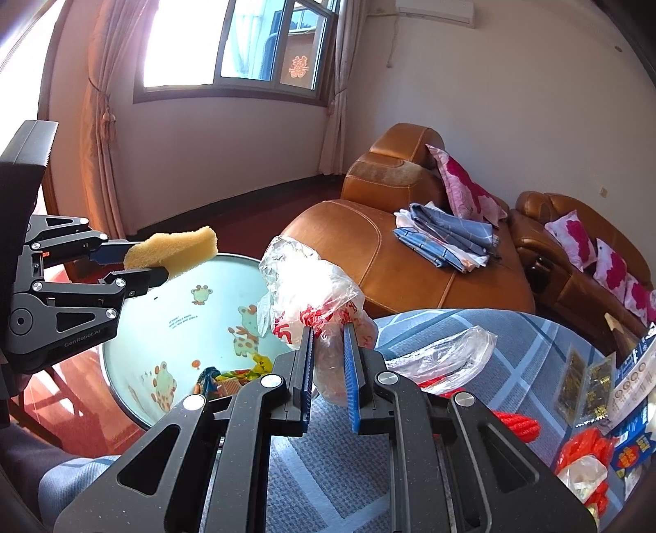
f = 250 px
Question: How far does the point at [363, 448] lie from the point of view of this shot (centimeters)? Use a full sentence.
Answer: The point at [363, 448] is at a depth of 12 centimeters.

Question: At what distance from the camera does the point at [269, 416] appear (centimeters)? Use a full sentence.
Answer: The depth of the point at [269, 416] is 6 centimeters.

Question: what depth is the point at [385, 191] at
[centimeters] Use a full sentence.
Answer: The z-distance from the camera to the point at [385, 191] is 107 centimeters.

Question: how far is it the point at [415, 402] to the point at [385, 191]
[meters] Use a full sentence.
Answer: The Euclidean distance from the point at [415, 402] to the point at [385, 191] measures 1.11 meters.

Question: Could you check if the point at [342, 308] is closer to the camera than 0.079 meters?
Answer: No.

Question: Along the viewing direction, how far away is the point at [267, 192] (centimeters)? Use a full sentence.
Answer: From the lens, the point at [267, 192] is about 202 centimeters away.

